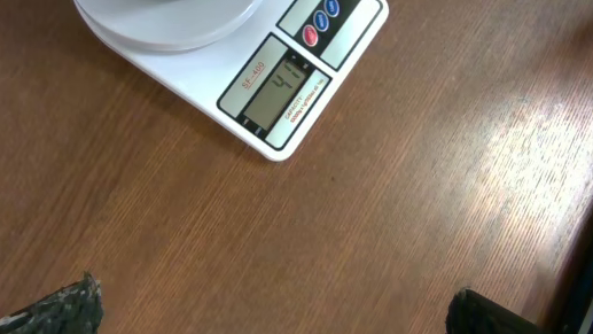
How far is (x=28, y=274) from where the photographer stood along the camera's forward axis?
24.2 cm

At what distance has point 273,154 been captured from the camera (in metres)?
0.258

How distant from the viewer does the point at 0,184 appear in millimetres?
251

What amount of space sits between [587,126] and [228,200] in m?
0.291

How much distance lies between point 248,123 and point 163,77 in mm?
66

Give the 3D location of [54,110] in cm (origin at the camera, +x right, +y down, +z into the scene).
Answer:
(-17.7, -4.1, 26.4)

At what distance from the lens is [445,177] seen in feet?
0.939

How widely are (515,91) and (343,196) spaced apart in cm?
16.6

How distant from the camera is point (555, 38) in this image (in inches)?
12.53

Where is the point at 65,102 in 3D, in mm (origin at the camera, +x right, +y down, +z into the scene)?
(-170, -47, 266)

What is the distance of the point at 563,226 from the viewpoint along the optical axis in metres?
0.290

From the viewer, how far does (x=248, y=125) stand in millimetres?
257

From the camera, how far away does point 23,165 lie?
0.255 meters

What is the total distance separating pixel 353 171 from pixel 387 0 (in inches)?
5.70

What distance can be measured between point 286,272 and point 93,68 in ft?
0.681

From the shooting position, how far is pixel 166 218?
259 mm

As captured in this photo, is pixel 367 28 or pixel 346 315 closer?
pixel 346 315

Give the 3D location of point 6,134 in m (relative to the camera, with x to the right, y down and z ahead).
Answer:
(-0.209, -0.023, 0.258)

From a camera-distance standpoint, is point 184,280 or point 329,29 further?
point 329,29

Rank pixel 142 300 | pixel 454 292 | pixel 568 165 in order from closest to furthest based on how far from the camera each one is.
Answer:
pixel 142 300, pixel 454 292, pixel 568 165

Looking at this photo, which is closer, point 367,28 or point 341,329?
point 341,329

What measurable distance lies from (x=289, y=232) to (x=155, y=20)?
17.0cm

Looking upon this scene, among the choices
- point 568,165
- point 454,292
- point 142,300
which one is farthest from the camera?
point 568,165
